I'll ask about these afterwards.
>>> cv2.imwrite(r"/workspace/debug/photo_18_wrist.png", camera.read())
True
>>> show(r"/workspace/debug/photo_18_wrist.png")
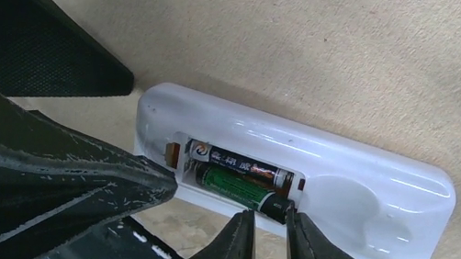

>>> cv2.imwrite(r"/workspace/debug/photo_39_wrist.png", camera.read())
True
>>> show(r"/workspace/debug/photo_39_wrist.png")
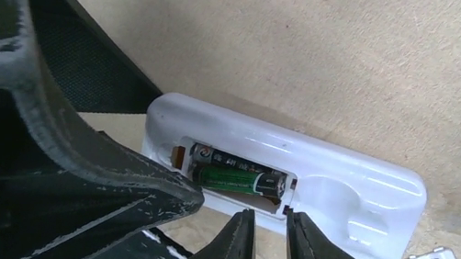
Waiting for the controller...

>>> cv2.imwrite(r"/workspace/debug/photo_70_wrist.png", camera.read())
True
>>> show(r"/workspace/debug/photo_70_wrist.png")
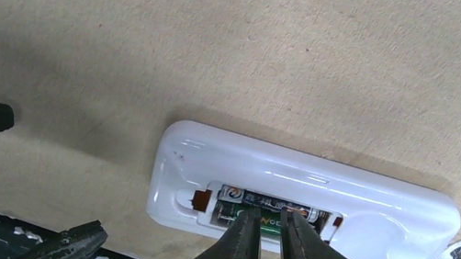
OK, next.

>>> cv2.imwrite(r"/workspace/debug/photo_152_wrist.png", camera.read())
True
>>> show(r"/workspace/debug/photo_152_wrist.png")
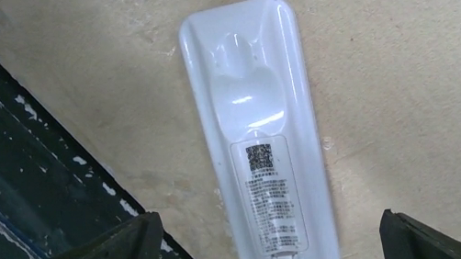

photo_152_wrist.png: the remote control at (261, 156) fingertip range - 3.0 centimetres.
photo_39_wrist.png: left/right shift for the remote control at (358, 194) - Right 3.7 centimetres.
